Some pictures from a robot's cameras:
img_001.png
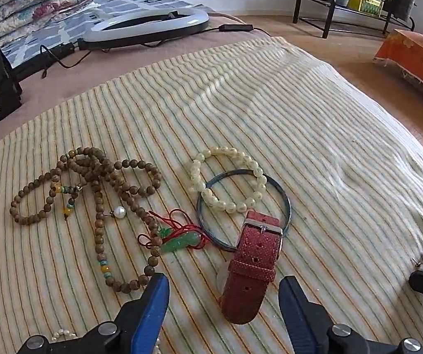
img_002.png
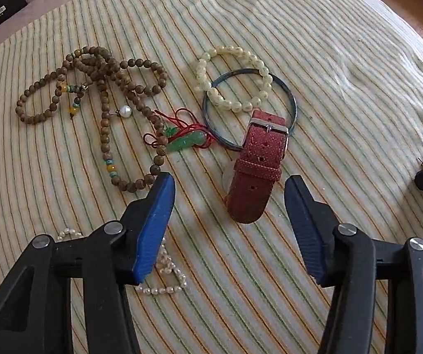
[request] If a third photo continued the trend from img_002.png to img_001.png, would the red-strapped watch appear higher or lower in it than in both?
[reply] lower
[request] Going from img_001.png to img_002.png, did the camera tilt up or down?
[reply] down
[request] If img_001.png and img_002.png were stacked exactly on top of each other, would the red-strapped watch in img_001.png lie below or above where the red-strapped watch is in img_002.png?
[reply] below
